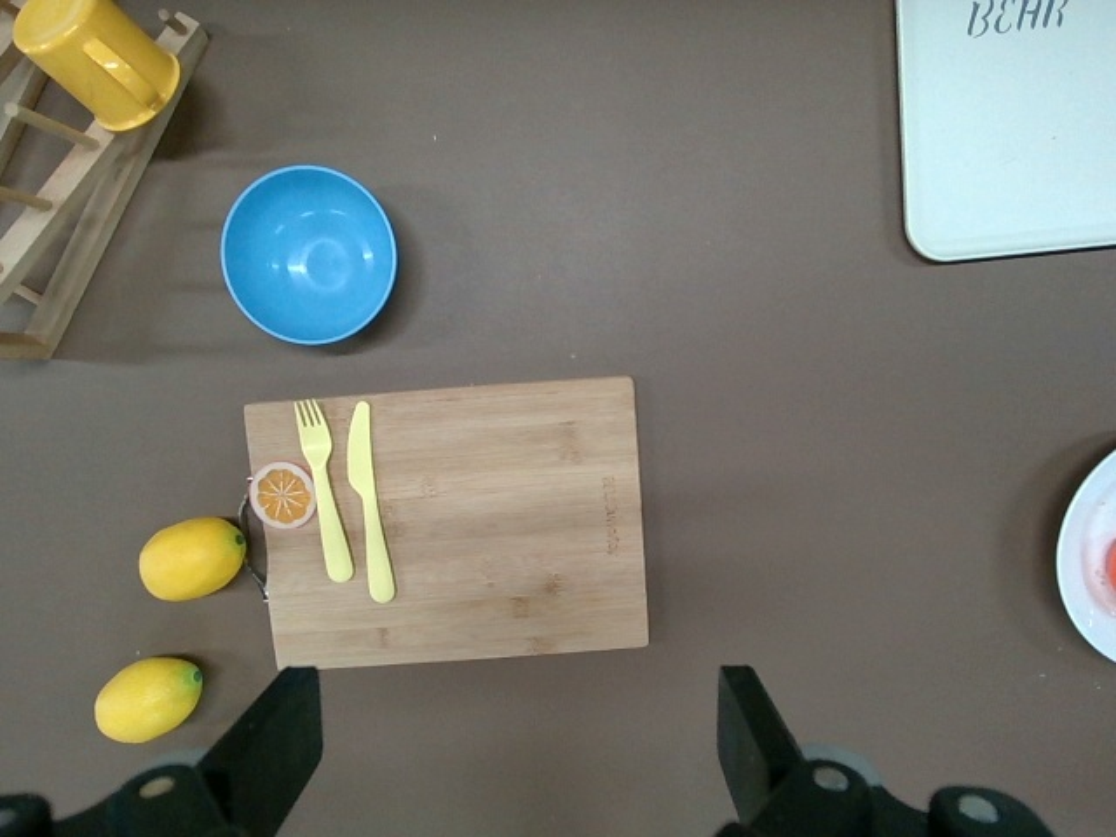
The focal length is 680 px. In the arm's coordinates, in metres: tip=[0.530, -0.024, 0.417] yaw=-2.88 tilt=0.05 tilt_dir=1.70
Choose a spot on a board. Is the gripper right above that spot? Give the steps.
Board: at (504, 523)
Where the gripper would land: (555, 431)
Gap right in the picture ≈ -0.045 m
Gap up in the picture ≈ -0.078 m
Picture right, in the arm's axes = (cos(yaw), sin(yaw)) = (cos(-2.88), sin(-2.88)) = (-0.966, -0.259)
Picture up, in the arm's axes = (-sin(yaw), cos(yaw)) = (0.259, -0.966)
Move = gap right · picture right + gap up · picture up = -0.045 · (-0.966, -0.259) + (-0.078) · (0.259, -0.966) = (0.023, 0.087) m
Goal = tip + move = (0.530, -0.024) + (0.023, 0.087) = (0.553, 0.063) m
Distance to move = √(0.023² + 0.087²) = 0.090 m
Lined up (within 0.02 m)? 0.090 ≥ 0.02, so no
